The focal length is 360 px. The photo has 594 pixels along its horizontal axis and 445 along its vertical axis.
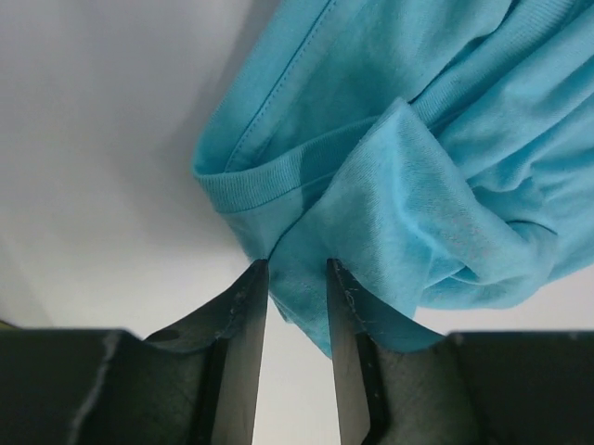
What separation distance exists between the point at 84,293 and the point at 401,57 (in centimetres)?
15.4

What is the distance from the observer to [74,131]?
0.12 meters

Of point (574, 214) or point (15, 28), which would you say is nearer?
point (15, 28)

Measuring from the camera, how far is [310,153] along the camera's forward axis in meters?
0.13

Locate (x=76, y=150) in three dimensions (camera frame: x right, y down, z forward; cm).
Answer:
(-7.5, -2.5, 12.0)

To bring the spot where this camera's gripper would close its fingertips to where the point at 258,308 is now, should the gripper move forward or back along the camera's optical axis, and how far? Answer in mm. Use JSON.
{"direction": "back", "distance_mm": 35}

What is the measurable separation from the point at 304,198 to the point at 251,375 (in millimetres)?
65

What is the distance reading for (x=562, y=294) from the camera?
24.0 cm

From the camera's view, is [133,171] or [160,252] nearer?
[133,171]

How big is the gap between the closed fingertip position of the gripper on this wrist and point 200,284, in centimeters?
4.7

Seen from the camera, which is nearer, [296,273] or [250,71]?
[250,71]

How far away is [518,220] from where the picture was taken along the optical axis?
158 millimetres

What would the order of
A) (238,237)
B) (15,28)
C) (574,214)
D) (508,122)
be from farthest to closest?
(574,214) → (238,237) → (508,122) → (15,28)

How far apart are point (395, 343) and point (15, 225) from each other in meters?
0.14

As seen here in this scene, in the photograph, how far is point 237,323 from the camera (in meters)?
0.08

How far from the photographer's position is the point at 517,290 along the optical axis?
0.16m

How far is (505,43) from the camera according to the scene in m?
0.11

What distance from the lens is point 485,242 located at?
0.437 feet

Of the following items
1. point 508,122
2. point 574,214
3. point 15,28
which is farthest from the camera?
point 574,214

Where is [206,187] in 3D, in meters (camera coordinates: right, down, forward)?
(-0.031, -0.013, 0.121)

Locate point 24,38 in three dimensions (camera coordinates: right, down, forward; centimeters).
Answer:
(-7.7, -5.2, 10.0)

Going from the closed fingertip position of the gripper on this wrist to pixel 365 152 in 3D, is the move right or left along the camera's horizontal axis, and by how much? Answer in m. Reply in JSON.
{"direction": "right", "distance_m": 0.022}

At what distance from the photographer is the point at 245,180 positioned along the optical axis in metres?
0.12

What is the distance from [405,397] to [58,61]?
0.407ft

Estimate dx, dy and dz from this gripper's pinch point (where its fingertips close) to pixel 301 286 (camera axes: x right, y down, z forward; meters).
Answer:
(0.002, 0.007, 0.001)

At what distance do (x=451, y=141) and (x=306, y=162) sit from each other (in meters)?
0.05

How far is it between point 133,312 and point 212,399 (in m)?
0.12
